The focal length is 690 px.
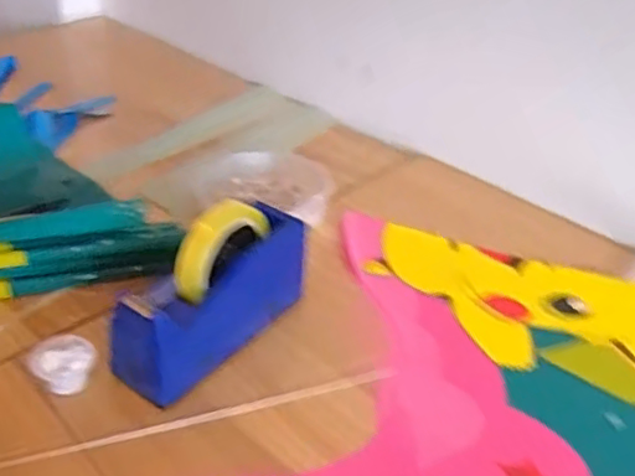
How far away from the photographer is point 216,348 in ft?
1.93

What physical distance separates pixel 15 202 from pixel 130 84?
19.52 inches

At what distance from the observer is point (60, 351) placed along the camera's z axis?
56.2cm

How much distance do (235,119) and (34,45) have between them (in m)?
0.47

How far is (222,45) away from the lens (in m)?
2.03

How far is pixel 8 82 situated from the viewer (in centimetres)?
110.7

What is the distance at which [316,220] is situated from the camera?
80.9cm

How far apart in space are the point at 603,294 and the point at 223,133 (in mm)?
531

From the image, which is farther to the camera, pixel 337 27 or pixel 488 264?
pixel 337 27

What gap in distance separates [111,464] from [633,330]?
0.51m

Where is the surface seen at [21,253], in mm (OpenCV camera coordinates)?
(-306, 16, 678)

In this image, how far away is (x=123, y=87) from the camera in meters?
1.24

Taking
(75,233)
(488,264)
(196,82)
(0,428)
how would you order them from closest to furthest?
(0,428), (75,233), (488,264), (196,82)

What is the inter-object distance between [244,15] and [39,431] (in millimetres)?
1649

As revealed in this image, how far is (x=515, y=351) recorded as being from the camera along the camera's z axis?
0.69 m

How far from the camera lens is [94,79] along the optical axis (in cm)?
122.9

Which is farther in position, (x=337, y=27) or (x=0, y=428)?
(x=337, y=27)

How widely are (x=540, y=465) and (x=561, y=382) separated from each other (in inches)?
4.00

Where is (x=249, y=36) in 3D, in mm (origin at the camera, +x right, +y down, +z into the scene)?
(-205, -584, 2023)

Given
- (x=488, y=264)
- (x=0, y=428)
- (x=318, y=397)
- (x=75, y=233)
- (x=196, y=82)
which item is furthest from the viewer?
(x=196, y=82)

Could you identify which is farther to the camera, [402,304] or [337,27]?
[337,27]

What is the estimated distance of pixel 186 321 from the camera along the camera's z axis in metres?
0.56

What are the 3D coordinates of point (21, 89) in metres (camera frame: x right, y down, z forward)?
(-0.508, -0.256, 1.130)
